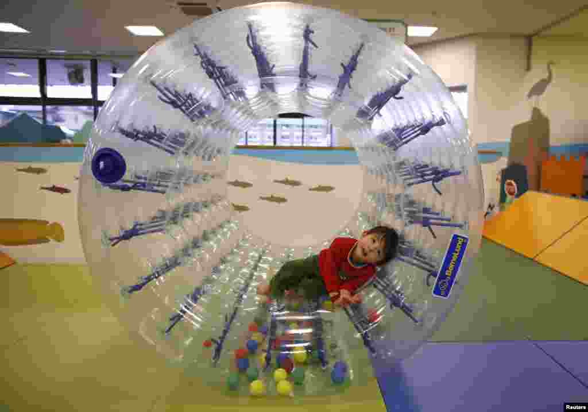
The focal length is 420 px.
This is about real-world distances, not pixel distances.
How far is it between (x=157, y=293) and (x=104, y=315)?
102cm

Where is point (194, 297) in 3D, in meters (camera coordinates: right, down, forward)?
(-0.43, 0.40, 1.82)

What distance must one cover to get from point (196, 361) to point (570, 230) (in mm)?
3267

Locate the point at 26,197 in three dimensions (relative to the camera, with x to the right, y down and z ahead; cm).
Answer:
(-221, -7, 348)

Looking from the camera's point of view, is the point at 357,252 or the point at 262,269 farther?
the point at 262,269

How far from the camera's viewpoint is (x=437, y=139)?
1586 millimetres

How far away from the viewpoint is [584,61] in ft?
21.8

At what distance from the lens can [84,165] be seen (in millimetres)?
1527

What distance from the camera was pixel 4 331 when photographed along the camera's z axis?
7.39 ft

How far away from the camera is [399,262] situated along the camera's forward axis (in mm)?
1778

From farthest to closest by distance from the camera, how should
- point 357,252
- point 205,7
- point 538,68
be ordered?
point 538,68 > point 205,7 > point 357,252

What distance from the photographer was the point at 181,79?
62.8 inches

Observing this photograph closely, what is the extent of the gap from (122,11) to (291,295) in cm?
531

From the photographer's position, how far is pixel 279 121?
873cm

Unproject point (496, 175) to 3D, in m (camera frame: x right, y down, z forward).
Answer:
(2.26, -0.34, 4.69)

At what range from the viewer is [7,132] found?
5012 millimetres

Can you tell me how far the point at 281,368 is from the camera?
169 centimetres

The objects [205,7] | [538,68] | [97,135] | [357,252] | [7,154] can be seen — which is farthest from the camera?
[538,68]

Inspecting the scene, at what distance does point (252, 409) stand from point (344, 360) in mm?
404

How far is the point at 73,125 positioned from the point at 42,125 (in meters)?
3.68

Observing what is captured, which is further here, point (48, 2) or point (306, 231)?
point (48, 2)

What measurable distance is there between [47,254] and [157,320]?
241cm
